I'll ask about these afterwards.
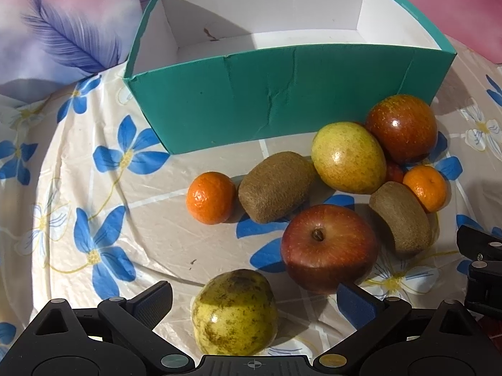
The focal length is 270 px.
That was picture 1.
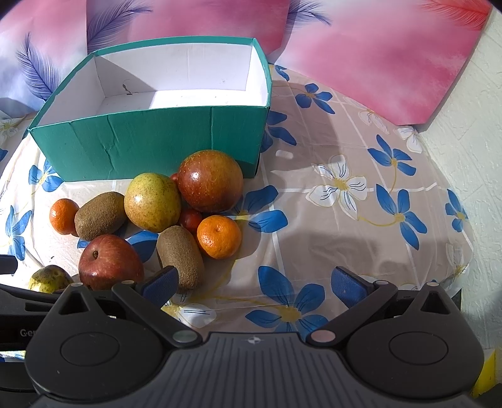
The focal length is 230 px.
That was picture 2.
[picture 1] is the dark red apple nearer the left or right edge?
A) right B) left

A

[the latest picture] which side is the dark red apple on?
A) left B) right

A

